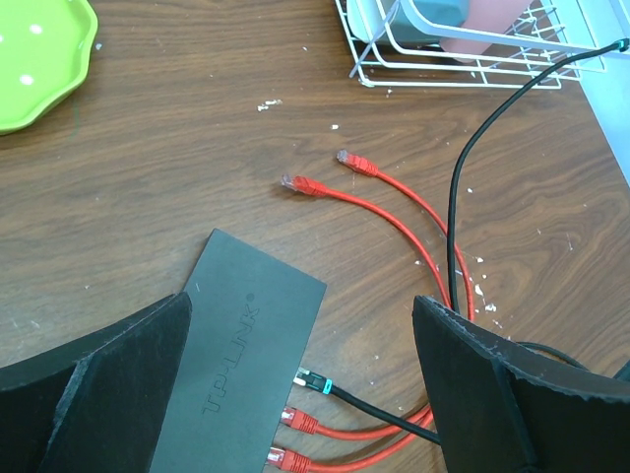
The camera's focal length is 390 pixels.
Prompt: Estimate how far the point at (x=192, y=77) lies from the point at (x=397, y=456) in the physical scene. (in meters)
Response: 0.371 m

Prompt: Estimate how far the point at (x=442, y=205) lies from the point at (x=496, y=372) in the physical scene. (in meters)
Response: 0.363 m

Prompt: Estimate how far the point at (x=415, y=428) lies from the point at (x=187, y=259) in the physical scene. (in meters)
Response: 0.216 m

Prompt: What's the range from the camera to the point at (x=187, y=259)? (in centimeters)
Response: 29.1 cm

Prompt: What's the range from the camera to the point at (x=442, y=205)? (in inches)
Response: 16.7 in

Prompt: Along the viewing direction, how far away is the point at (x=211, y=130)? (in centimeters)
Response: 32.6 cm

